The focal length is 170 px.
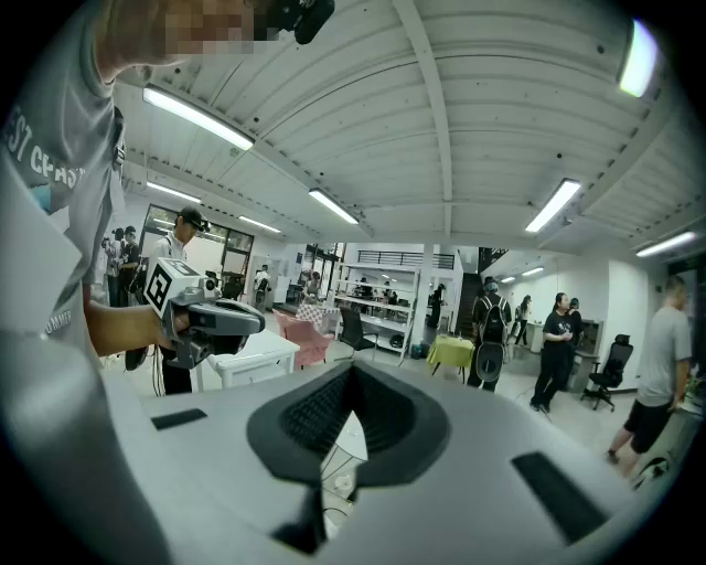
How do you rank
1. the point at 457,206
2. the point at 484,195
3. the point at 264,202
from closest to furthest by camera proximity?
the point at 484,195
the point at 457,206
the point at 264,202

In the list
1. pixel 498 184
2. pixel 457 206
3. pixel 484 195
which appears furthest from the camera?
pixel 457 206

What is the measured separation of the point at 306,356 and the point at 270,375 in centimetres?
78.0

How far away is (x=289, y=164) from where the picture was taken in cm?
173.3

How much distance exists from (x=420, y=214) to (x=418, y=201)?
357mm

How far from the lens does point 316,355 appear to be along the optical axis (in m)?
1.818

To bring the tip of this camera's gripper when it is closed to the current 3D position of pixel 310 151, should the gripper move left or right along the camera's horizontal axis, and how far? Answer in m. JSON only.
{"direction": "left", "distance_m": 0.489}

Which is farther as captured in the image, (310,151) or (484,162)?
(310,151)

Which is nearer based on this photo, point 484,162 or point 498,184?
point 484,162

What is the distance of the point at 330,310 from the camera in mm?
3103

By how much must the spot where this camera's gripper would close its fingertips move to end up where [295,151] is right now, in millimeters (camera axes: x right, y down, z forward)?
(-684, -1558, 1510)

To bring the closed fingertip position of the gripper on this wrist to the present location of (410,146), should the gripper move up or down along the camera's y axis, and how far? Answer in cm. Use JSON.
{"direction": "up", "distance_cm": 130.6}

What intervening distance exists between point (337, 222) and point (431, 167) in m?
2.339

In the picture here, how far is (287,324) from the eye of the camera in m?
1.648

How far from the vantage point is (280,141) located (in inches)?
57.38

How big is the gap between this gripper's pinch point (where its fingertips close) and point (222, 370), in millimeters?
923

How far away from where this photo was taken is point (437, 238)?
9.687 ft

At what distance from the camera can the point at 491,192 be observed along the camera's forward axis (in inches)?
56.74

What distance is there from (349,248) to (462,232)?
2.578 m

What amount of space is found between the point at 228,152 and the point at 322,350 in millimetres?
2924

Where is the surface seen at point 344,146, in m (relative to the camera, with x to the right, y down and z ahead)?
(-0.096, -1.384, 1.456)

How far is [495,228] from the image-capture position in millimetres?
2082

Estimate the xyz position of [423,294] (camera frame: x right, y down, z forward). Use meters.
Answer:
(1.306, 0.269, 3.017)

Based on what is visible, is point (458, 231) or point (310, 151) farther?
point (458, 231)

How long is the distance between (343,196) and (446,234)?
1.906 m

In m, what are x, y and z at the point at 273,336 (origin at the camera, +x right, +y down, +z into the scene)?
(-0.602, 0.418, 1.136)

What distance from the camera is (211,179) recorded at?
223.9 cm
